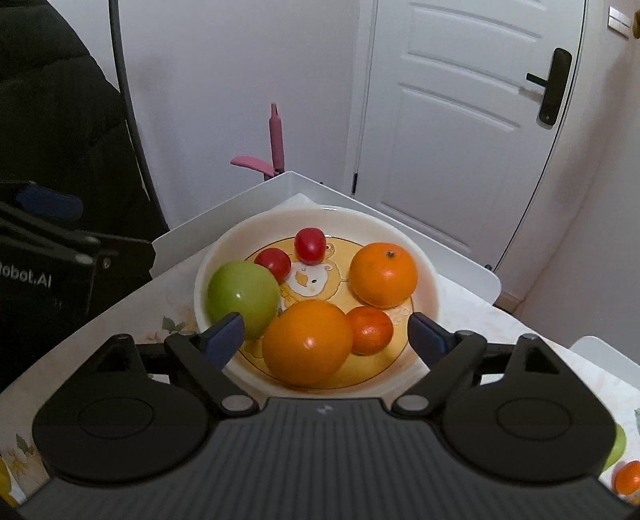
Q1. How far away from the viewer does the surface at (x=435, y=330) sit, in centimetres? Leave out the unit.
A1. 10.7

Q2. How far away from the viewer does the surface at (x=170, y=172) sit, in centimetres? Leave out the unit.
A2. 69.0

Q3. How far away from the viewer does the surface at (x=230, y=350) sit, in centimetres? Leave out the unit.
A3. 11.2

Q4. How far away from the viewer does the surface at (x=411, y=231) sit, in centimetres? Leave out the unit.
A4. 28.0

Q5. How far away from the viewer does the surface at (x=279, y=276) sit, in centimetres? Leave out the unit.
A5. 24.8

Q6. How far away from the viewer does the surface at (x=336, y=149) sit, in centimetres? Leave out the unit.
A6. 125.1

